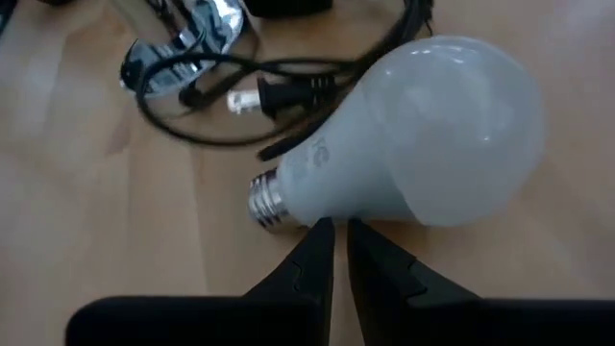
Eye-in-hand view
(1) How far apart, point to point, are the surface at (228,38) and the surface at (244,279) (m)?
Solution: They're about 0.163 m apart.
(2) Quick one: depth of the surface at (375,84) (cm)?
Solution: The surface at (375,84) sits about 9.0 cm away.
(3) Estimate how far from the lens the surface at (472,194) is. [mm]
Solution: That's 85 mm.
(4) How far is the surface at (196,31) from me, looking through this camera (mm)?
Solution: That's 212 mm.
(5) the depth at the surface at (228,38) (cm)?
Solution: Around 21.5 cm.
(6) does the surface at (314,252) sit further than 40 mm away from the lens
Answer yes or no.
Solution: yes
